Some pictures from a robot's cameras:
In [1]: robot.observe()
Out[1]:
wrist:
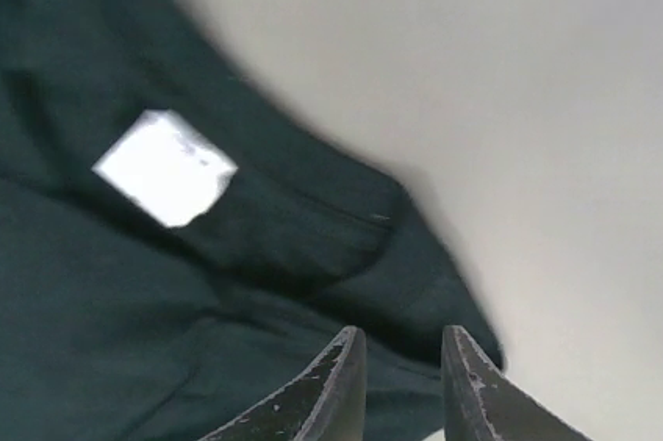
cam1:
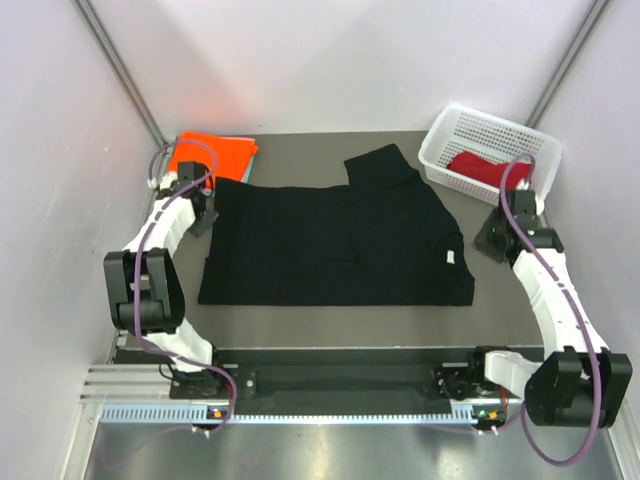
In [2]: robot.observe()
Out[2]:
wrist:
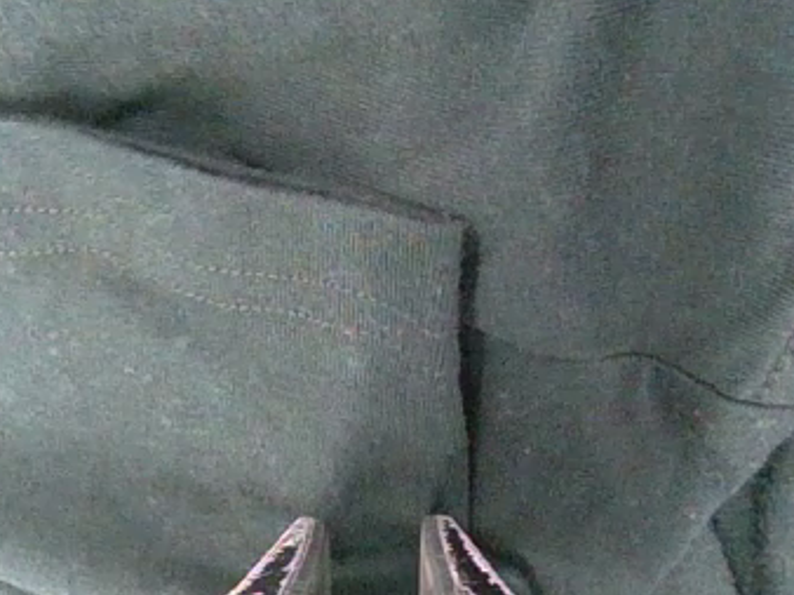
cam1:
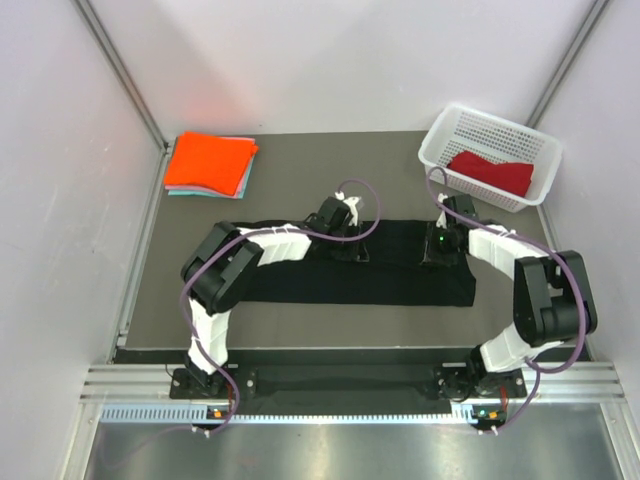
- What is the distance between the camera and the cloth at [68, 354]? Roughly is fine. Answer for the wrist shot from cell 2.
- 6in, roughly.
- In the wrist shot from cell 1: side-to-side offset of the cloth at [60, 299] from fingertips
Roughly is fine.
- Roughly 5in left.
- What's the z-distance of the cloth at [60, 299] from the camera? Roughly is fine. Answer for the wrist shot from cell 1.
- I'd estimate 9in.
